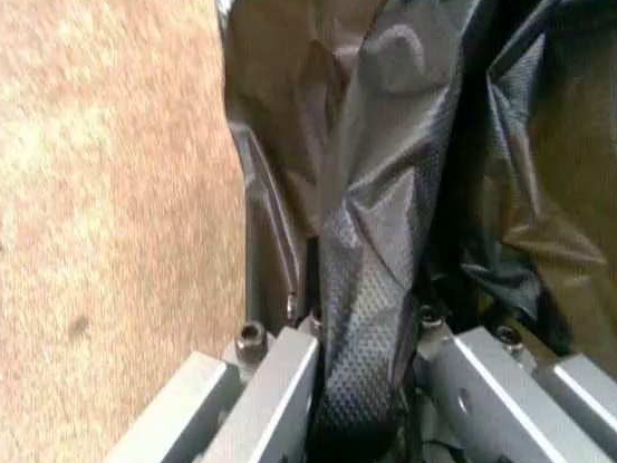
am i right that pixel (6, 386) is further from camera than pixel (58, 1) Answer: no
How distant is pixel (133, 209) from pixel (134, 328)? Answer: 84 mm
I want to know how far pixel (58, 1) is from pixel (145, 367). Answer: 291 mm
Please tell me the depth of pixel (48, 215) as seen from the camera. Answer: 343 mm
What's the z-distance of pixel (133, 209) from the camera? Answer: 349 mm
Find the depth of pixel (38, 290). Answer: 333 mm
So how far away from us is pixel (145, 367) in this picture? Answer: 330 mm
